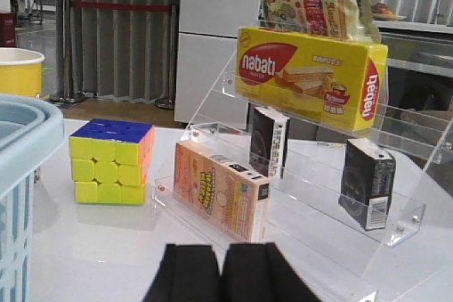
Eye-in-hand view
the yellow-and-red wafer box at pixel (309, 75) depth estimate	50.3 cm.
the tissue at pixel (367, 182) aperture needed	5.2 cm.
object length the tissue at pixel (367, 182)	8.1 cm.
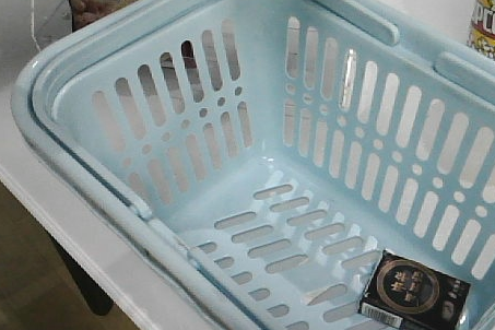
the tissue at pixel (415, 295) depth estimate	40.9 cm.
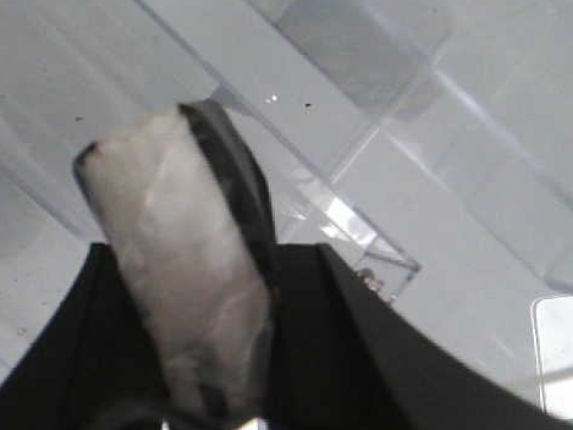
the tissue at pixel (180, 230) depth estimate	9.4 cm.
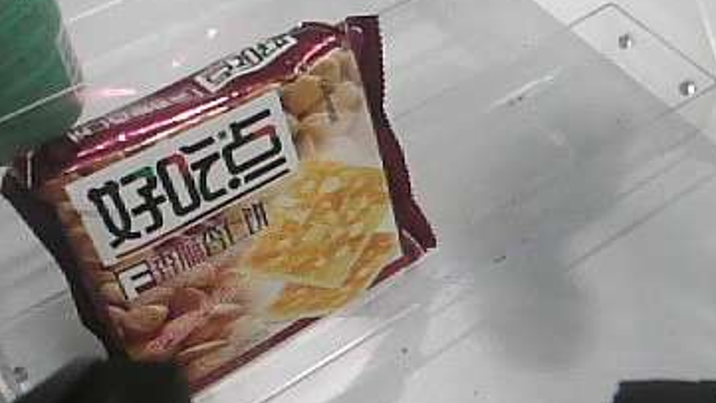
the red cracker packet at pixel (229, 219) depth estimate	36.0 cm.
